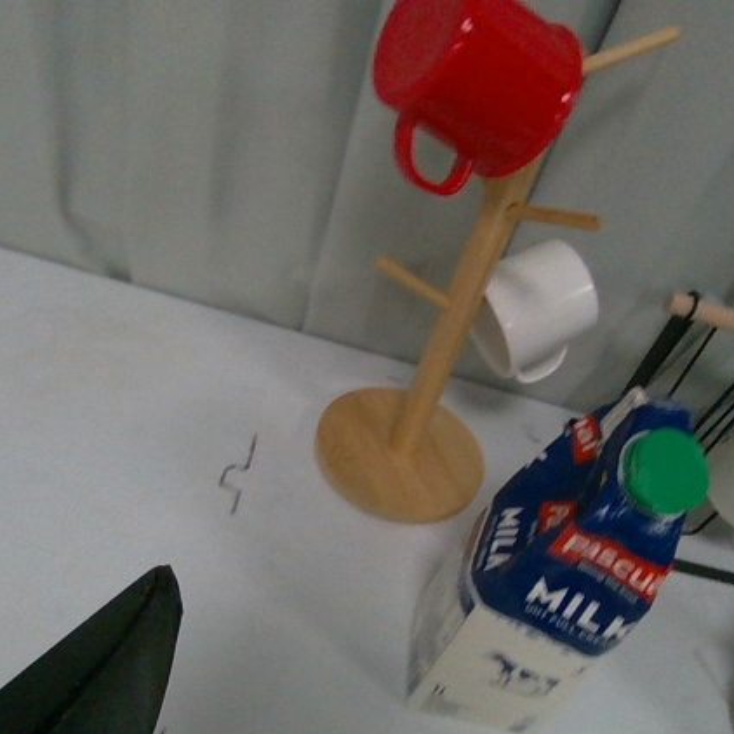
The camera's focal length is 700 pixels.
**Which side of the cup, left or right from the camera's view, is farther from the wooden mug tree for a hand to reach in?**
right

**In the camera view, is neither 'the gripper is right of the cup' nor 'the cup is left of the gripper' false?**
no

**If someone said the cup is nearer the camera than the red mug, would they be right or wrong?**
wrong

